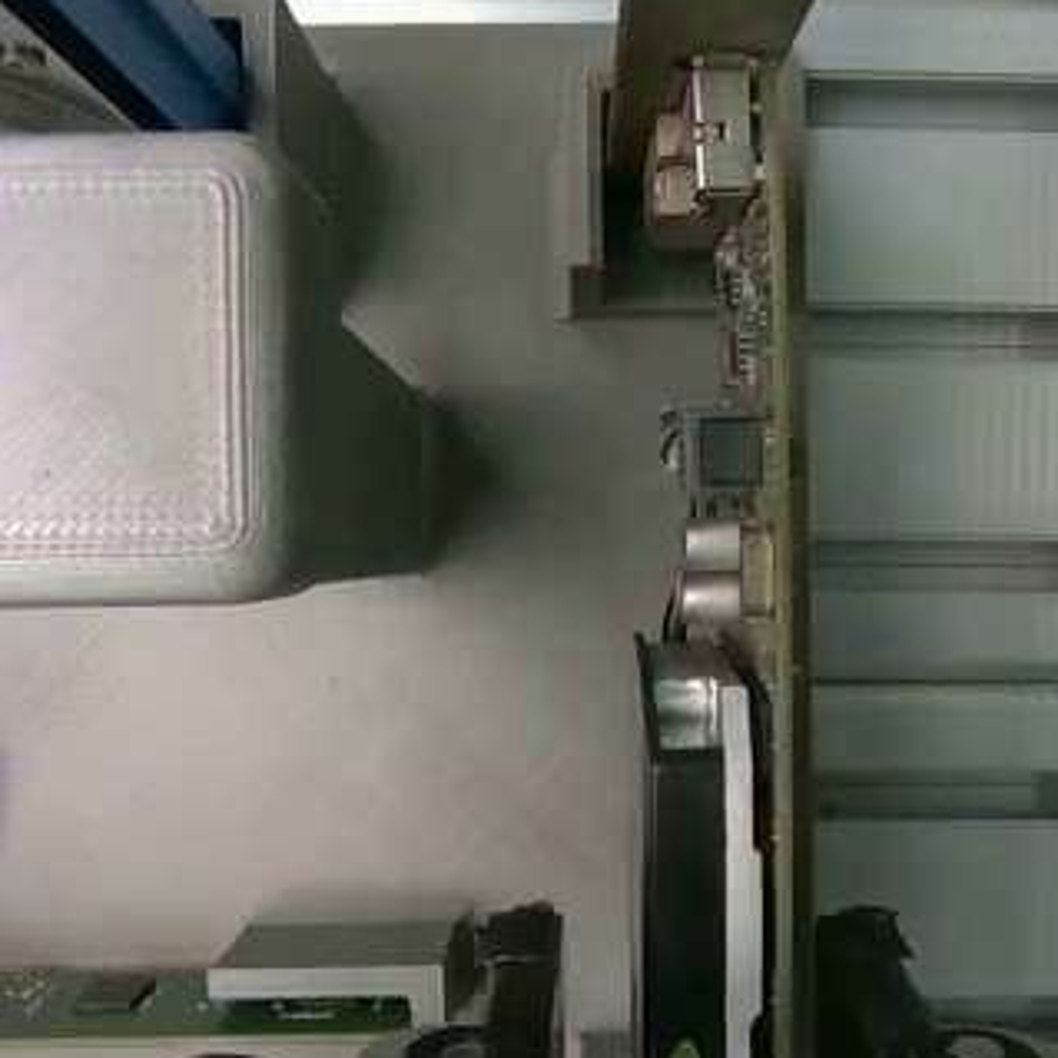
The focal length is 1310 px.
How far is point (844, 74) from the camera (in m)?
0.222
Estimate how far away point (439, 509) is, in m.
0.216
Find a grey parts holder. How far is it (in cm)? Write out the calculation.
Position in the image: (107, 402)
Edge pixels: (127, 136), (133, 600)
Span in pixels = sqrt((133 - 127)^2 + (600 - 136)^2) = 464 px
Actual span ≈ 2.8 cm
Depth = focal length * actual span / span in pixels = 1310 * 2.8 / 464 = 7.9 cm
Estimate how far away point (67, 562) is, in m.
0.077
